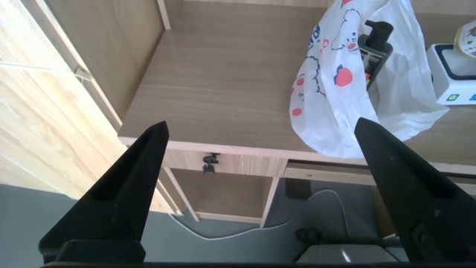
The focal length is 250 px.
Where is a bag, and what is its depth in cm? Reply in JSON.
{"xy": [335, 90], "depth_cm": 35.9}
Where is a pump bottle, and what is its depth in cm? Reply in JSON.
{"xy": [374, 45], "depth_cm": 43.2}
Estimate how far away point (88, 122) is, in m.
0.50
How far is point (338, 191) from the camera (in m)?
1.14
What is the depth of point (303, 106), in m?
0.42
